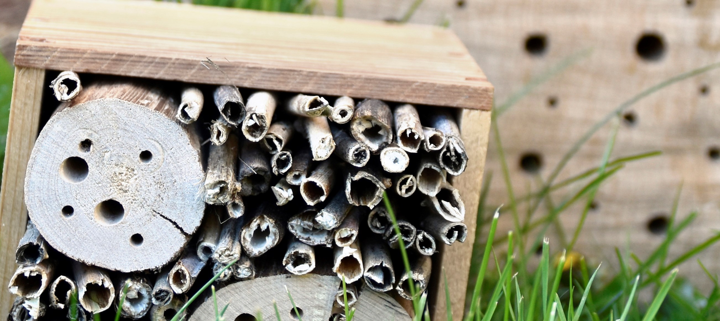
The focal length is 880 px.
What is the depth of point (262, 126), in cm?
36.9
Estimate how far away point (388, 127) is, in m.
0.37
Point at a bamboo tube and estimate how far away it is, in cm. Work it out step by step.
Position in the image: (222, 171)
Edges: (217, 203), (230, 133)
Span in the image = sqrt((230 - 217)^2 + (203 - 133)^2) = 71 px
Physical span ≈ 3.0 cm
Depth = focal length * physical span / span in the image = 880 * 3.0 / 71 = 37.2 cm
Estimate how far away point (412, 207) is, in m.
0.42
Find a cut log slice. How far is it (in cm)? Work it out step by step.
Position in the image: (117, 178)
Edges: (106, 83), (127, 270)
Span in the image = sqrt((127 - 106)^2 + (270 - 83)^2) = 188 px
Physical span ≈ 8.2 cm
Depth = focal length * physical span / span in the image = 880 * 8.2 / 188 = 38.4 cm
